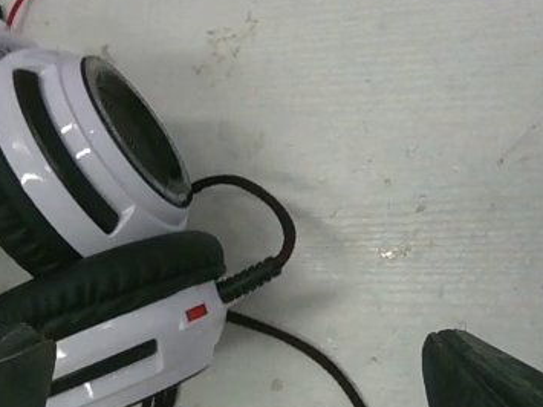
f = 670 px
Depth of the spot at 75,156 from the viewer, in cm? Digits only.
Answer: 21.7
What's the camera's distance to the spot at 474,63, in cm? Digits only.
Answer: 28.1
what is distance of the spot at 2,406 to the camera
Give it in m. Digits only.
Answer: 0.116
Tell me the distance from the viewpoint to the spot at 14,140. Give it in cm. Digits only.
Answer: 21.2
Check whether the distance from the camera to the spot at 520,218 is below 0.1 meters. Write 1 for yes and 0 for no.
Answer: 0
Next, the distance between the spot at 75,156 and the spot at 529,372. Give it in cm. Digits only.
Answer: 15.7
